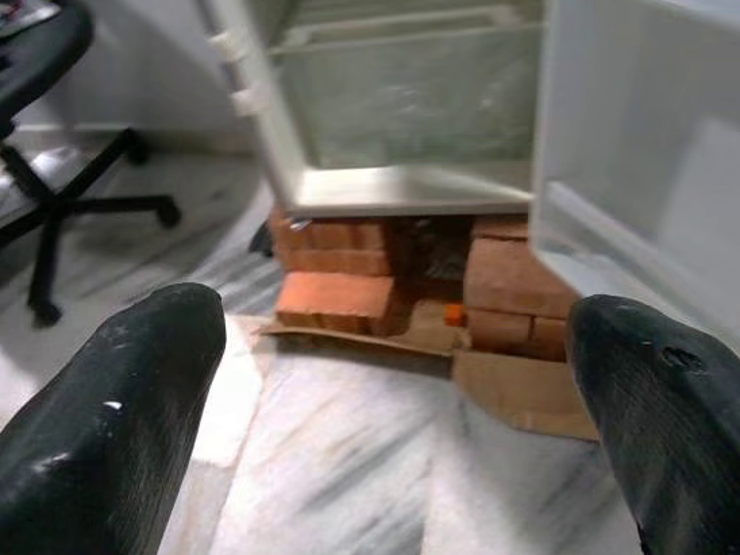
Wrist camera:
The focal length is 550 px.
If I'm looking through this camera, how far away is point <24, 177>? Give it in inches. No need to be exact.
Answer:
47 inches
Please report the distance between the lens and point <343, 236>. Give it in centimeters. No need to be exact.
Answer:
94 centimeters
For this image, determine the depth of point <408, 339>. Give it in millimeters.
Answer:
971 millimeters
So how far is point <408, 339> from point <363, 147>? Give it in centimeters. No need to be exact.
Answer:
34 centimeters
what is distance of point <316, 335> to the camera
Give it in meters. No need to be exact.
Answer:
1.01 meters
